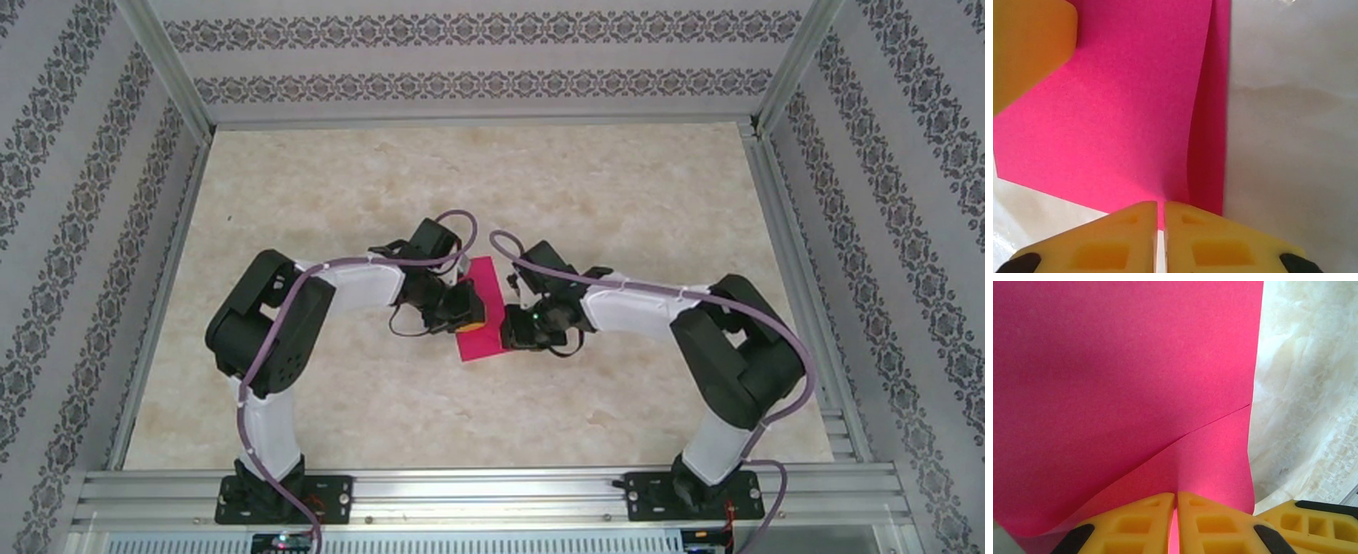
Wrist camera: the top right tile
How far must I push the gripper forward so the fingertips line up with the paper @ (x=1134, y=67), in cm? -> About 1.9 centimetres
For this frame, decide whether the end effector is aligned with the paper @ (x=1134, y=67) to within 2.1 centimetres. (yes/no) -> No
